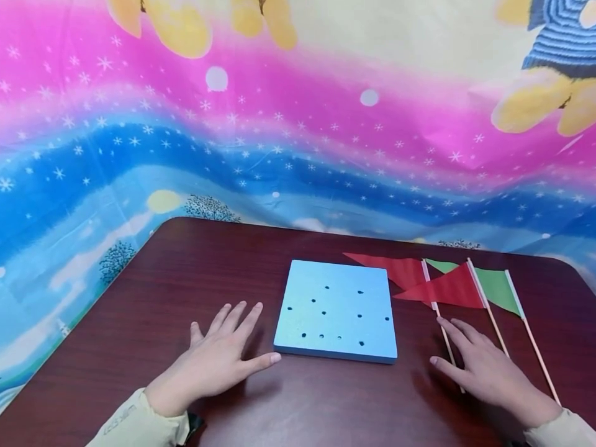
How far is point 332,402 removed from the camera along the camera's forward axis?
432 mm

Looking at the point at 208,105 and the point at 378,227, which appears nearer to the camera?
the point at 208,105

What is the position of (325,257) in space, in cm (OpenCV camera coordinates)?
(6.2, 8.6, 64.9)

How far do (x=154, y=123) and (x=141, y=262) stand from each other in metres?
0.320

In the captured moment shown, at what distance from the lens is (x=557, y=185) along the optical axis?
54.9 centimetres

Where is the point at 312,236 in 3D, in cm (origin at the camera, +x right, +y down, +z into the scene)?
(3.7, 3.6, 73.2)

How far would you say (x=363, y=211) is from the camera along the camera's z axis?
26.01 inches

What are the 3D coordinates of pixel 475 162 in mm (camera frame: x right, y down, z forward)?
(296, -113, 465)

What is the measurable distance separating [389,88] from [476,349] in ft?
1.461

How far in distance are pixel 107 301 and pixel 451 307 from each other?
0.657 m

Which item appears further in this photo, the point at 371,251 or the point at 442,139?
the point at 371,251

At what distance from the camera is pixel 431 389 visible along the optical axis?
448 mm

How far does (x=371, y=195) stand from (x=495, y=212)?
0.288 meters

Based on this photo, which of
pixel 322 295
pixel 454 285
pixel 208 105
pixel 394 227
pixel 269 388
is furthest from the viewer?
pixel 394 227

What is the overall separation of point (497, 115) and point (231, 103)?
42.2 cm

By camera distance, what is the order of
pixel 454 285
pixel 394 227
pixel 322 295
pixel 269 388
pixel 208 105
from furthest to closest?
pixel 394 227
pixel 454 285
pixel 322 295
pixel 208 105
pixel 269 388

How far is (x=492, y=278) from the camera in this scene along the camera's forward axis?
2.040 ft

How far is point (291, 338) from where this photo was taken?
18.76 inches

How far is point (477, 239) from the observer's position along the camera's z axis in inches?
26.90

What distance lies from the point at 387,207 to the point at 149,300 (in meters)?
0.517

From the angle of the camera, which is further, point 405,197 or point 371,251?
point 371,251

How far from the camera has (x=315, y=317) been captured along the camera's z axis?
0.508 metres

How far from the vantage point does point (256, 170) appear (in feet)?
1.990
